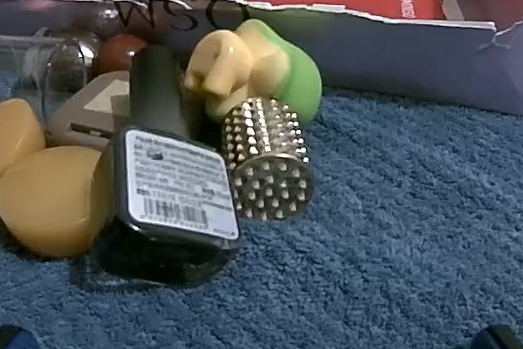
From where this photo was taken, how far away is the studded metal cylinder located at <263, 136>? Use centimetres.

14.5cm.

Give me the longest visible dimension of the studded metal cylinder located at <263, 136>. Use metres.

0.037m.

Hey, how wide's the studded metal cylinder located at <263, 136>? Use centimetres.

2.2cm.

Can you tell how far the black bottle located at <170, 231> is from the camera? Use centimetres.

11.3cm.

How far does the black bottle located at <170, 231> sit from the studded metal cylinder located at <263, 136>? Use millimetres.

45mm.

